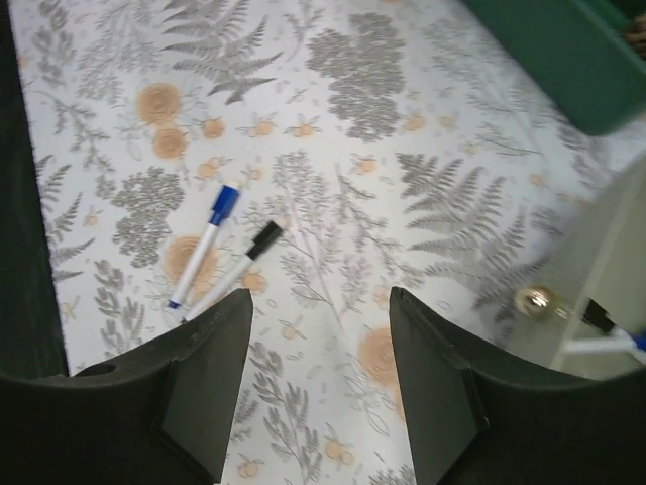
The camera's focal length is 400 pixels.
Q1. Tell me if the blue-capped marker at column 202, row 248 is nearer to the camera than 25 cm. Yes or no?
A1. no

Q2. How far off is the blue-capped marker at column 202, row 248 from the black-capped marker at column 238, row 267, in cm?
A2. 3.3

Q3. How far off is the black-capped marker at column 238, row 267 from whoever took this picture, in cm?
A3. 30.6

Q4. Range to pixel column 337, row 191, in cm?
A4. 32.6

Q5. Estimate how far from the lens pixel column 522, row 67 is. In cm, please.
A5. 34.4

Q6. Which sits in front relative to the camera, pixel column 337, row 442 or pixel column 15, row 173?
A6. pixel column 337, row 442

